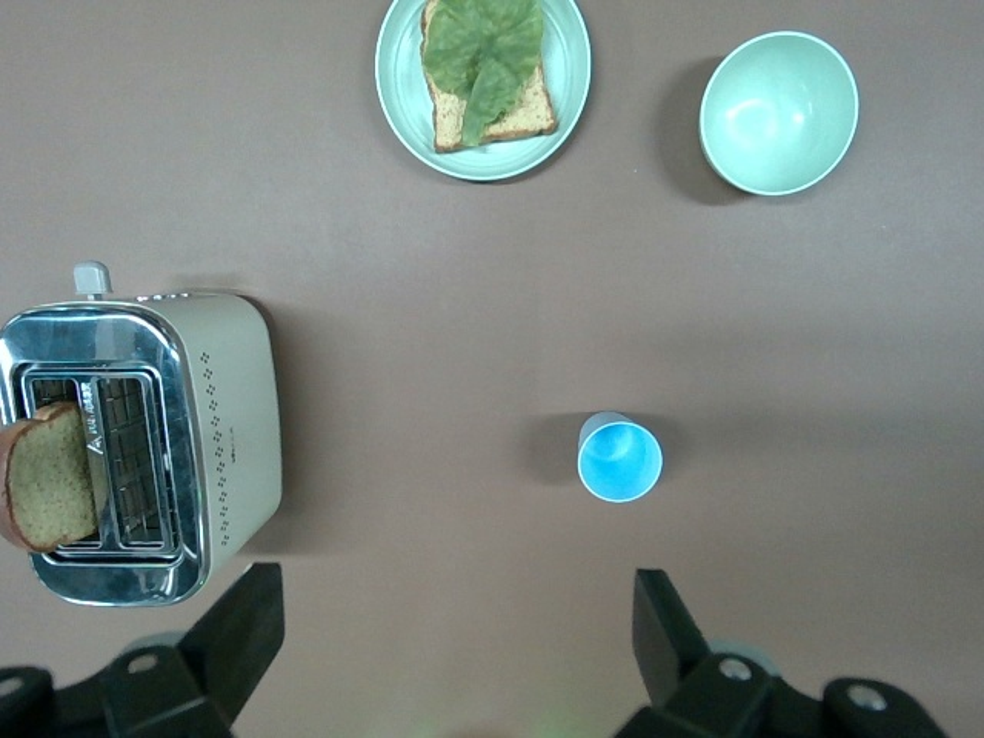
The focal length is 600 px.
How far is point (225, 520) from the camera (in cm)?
51.1
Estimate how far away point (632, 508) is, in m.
0.641
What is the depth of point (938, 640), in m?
0.654
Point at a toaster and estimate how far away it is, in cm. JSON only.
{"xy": [169, 377], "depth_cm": 45.4}
